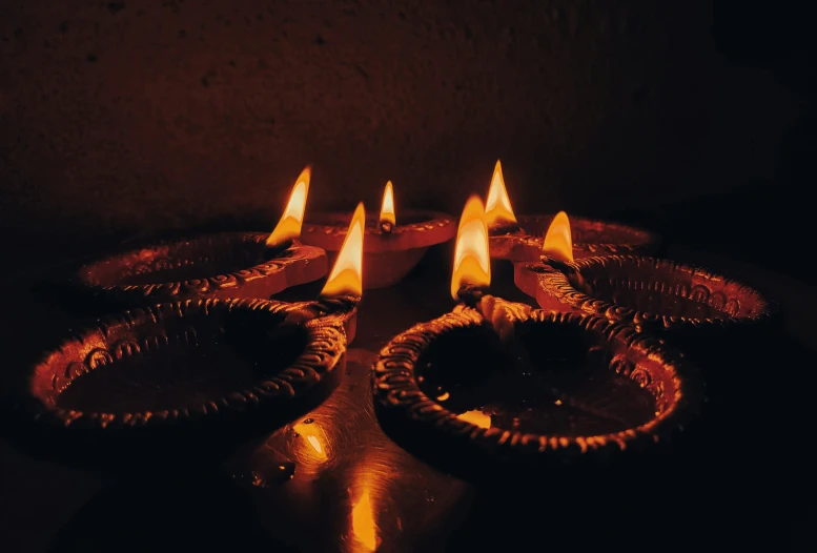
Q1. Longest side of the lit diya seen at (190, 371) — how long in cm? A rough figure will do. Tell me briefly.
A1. I'd say 7 centimetres.

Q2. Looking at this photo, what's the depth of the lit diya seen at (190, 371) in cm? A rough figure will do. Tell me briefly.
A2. 21 centimetres or so.

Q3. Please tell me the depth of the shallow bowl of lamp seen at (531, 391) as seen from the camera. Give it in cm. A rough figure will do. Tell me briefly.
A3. Maybe 19 centimetres.

